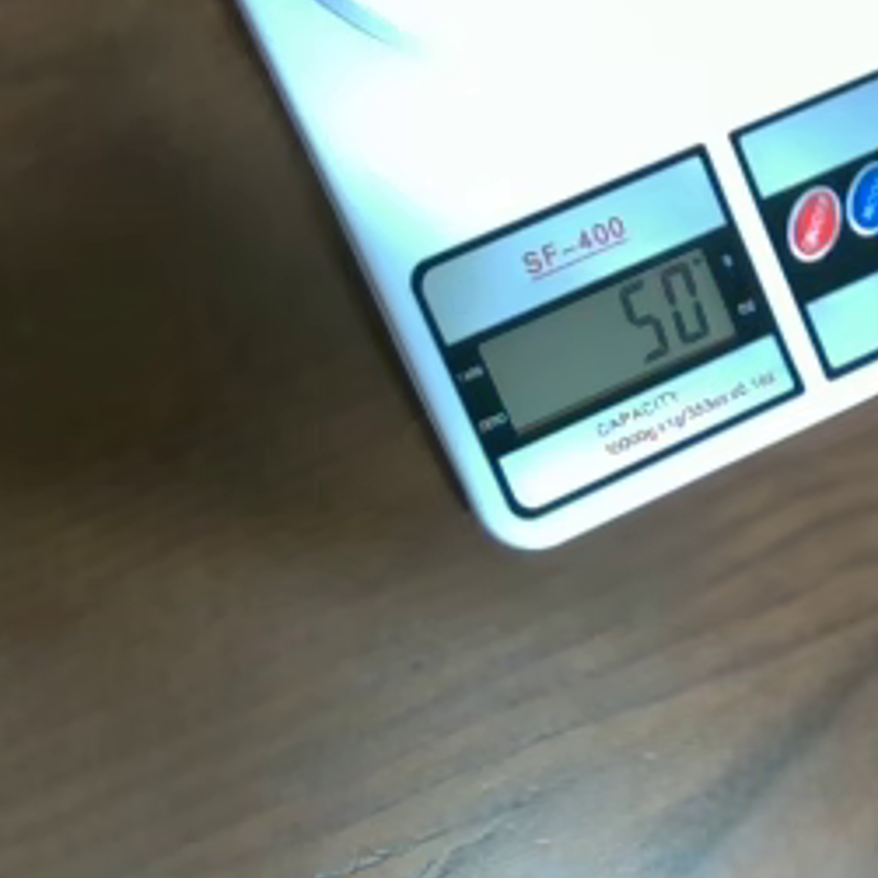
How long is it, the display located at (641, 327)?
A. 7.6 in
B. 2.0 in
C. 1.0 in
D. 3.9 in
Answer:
B
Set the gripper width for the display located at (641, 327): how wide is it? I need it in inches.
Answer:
0.7 in.
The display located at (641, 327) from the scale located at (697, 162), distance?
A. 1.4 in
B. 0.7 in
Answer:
A
